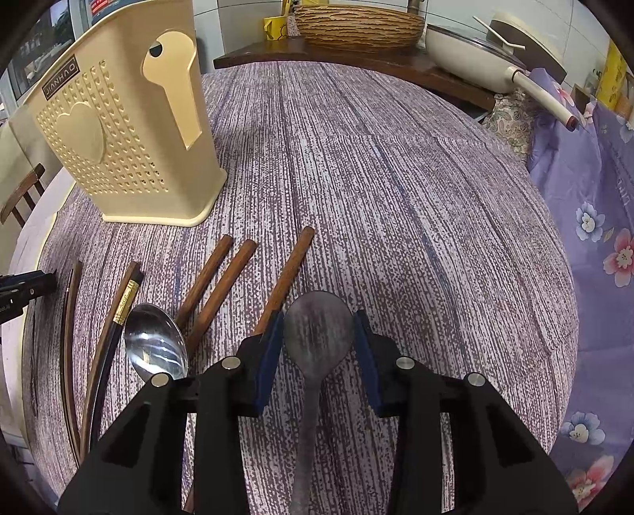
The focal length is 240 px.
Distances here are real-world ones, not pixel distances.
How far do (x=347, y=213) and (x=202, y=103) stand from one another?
129mm

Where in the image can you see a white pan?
(475, 52)

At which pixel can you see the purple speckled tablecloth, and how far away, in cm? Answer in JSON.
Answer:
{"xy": [377, 178], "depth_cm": 18.7}

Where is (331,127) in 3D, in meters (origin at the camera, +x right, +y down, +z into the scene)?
(0.014, -0.132, 0.227)

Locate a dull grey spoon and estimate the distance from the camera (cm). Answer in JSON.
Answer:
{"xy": [317, 337], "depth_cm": 11.2}

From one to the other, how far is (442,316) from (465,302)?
2.1cm

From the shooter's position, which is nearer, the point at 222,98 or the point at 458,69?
the point at 222,98

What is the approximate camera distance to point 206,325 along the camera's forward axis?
4.84 inches

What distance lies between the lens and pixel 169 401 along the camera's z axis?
0.177 ft

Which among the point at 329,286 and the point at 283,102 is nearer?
the point at 329,286

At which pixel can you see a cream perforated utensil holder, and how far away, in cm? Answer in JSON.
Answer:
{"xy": [126, 131], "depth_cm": 8.8}

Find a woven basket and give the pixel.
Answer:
[356, 23]

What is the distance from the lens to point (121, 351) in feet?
0.37

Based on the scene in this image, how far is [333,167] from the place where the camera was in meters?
0.19

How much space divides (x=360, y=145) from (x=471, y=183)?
112mm

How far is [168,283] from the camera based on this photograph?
13.8cm

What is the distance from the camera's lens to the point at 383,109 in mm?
261

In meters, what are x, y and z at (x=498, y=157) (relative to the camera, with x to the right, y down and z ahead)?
(0.224, -0.121, 0.222)

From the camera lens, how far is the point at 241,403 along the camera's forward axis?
2.41 inches

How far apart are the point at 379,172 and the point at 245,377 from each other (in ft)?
0.59

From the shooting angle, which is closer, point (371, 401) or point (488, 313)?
point (371, 401)

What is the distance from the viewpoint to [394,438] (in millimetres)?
93
